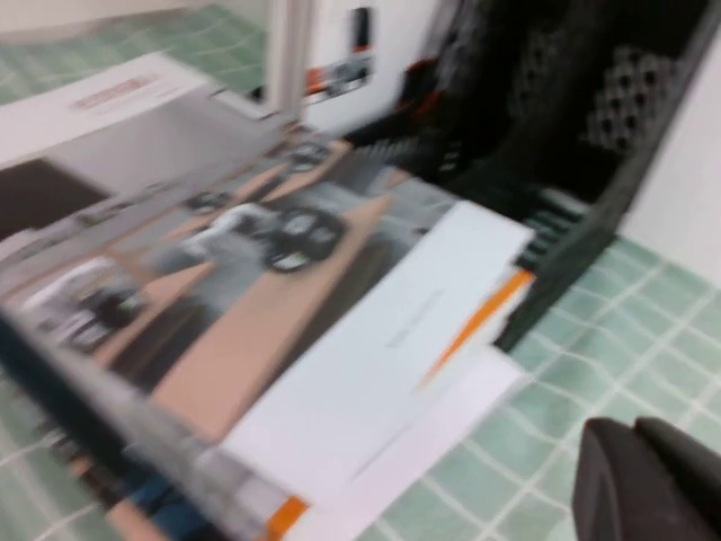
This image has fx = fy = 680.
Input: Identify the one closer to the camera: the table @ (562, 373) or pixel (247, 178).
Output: pixel (247, 178)
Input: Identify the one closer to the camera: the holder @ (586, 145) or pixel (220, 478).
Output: pixel (220, 478)
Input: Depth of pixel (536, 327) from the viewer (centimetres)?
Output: ~49.3 centimetres
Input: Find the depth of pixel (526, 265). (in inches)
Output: ~15.6 inches
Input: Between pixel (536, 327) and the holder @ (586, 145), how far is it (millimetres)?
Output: ~202 millimetres
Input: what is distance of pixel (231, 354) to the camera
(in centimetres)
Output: ~27.0 centimetres
